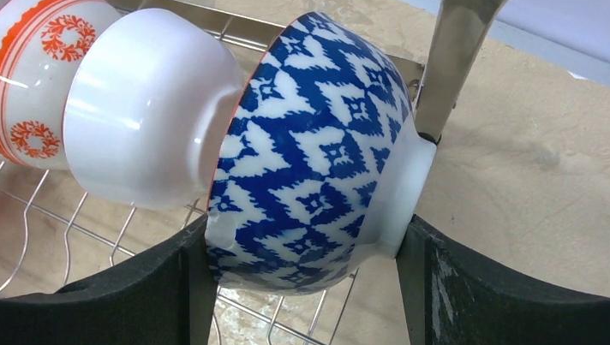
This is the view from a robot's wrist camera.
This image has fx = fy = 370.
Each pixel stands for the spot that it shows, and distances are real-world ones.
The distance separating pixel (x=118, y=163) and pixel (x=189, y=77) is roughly 2.0 inches.
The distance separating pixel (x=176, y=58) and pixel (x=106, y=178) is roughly 2.6 inches.
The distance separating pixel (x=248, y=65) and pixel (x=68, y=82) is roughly 6.0 inches.
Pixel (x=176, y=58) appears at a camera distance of 6.8 inches.
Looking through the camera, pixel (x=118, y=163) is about 6.8 inches away.
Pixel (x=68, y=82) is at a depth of 7.4 inches.
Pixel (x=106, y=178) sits 7.0 inches from the camera.
